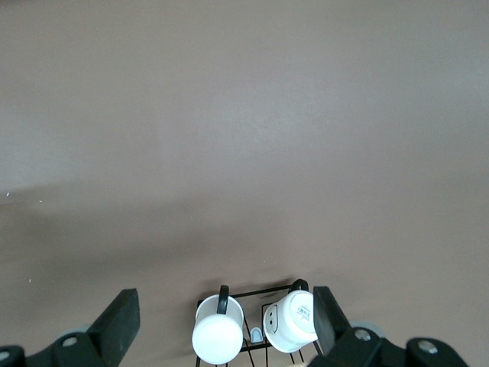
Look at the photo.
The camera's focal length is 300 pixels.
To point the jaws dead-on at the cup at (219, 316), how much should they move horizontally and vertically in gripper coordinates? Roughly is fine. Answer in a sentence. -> Shift 3 centimeters to the left and 20 centimeters down.
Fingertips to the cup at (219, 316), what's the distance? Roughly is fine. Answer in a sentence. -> I estimate 38 centimeters.
